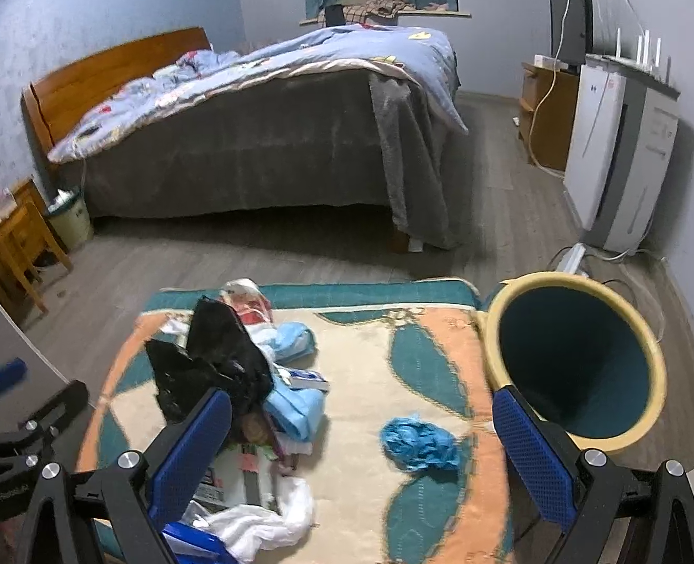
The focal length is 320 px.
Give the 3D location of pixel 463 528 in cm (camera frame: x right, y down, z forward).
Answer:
(9.8, 20.9, 20.3)

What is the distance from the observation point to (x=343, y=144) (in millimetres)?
711

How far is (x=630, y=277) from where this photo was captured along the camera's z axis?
70.1 centimetres

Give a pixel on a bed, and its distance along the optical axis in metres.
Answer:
(261,116), 0.751 metres

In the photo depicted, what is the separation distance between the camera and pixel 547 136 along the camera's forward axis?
1.172 m

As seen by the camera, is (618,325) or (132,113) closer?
(618,325)

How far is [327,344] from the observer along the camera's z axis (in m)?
0.383

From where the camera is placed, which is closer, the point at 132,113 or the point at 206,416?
the point at 206,416

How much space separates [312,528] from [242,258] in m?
0.813

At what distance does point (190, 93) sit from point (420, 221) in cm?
80.2

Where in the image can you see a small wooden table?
[8, 243]

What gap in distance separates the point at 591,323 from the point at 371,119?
59.0 cm

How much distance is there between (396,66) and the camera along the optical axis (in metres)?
0.603

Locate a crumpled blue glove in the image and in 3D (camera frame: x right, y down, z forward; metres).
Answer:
(419, 445), at (0.062, 0.142, 0.251)

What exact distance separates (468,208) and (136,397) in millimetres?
1037

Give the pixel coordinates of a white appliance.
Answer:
(624, 158)

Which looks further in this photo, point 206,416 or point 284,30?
point 284,30

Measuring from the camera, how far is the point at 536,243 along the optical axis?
0.853 metres

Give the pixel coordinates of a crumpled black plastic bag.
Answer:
(208,364)

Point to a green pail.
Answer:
(69, 216)

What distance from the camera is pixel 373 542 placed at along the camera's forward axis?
8.19 inches

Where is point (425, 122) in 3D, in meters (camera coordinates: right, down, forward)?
(0.172, -0.363, 0.658)

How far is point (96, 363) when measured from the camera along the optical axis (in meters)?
0.692
